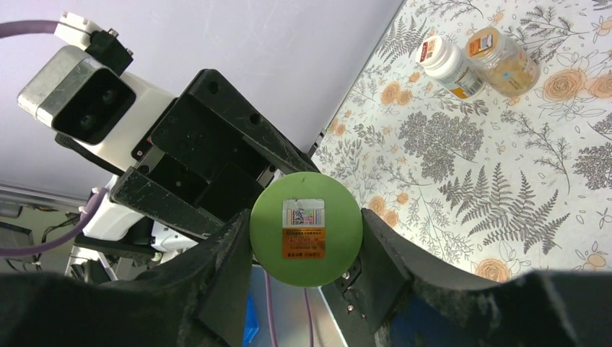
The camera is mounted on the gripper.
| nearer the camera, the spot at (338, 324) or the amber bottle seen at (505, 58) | amber bottle seen at (505, 58) |
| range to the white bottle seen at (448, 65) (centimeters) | 40.0 |
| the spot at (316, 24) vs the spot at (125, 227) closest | spot at (125, 227) |
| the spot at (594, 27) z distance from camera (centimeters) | 35.1 |
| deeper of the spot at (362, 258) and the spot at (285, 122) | spot at (285, 122) |
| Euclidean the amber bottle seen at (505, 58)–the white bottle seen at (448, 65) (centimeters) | 6.7 |
